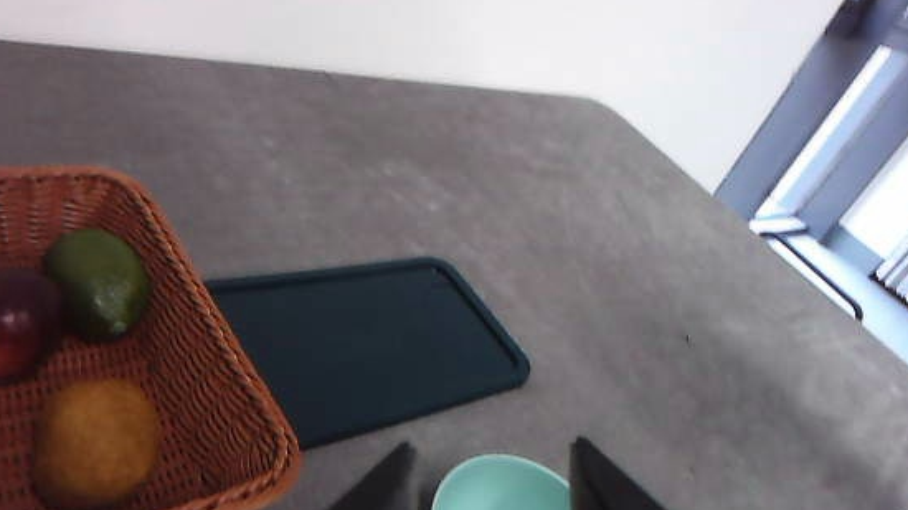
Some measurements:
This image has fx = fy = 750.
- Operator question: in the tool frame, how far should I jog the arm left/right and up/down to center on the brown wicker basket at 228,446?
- 15.7 centimetres to the left; 17.2 centimetres down
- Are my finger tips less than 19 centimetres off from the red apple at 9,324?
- No
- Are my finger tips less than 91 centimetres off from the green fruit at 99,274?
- Yes
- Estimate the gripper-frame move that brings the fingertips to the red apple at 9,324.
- 26.4 centimetres to the left; 9.3 centimetres down; 26.8 centimetres forward
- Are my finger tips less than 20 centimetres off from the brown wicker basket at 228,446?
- No
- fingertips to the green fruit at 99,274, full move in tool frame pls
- 24.3 centimetres to the left; 8.6 centimetres down; 32.8 centimetres forward
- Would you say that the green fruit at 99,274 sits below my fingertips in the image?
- No
